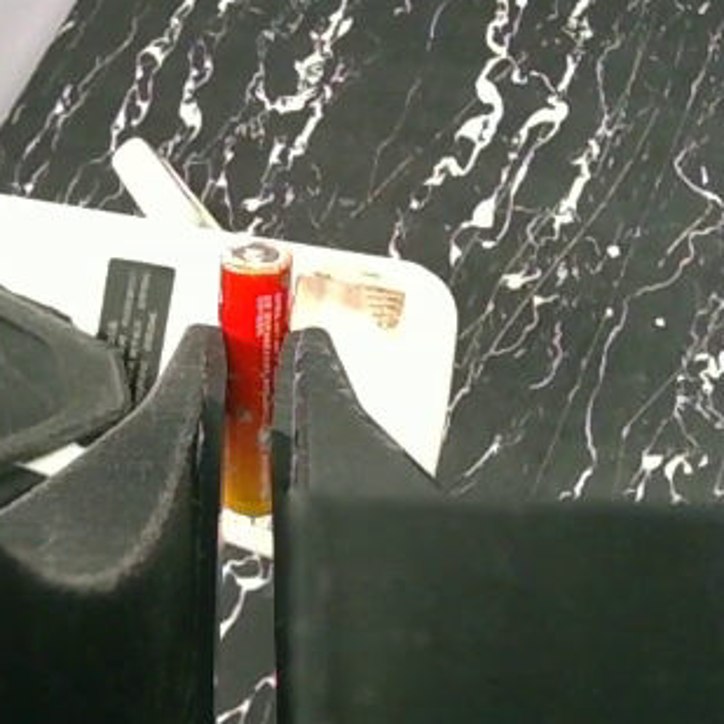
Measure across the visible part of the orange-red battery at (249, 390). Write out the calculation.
Actual size ~ 3.8 cm
Endpoints: (243, 514), (257, 242)
Size in pixels = sqrt((257 - 243)**2 + (514 - 242)**2) = 272 px
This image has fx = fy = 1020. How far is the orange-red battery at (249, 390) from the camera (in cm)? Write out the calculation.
Depth = focal length * actual size / size in pixels = 1020 * 3.8 / 272 = 14.2 cm
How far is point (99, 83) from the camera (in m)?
0.80
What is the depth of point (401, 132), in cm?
65.4
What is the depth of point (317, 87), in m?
0.70
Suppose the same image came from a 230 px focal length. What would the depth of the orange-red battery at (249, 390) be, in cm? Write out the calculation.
Depth = focal length * actual size / size in pixels = 230 * 3.8 / 272 = 3.2 cm
